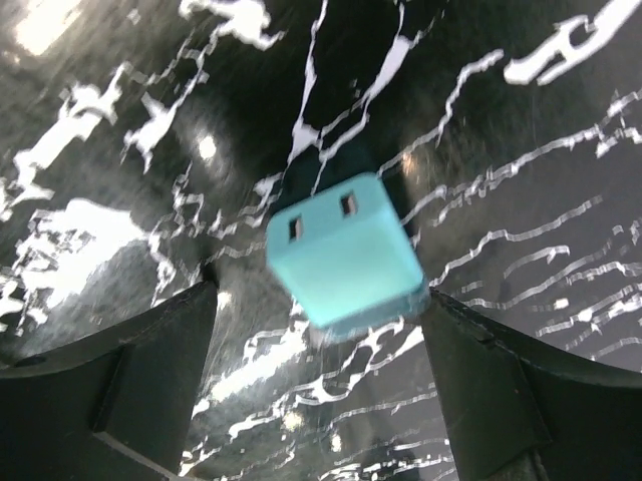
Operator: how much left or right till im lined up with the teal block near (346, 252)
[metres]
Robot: 0.009 metres right.
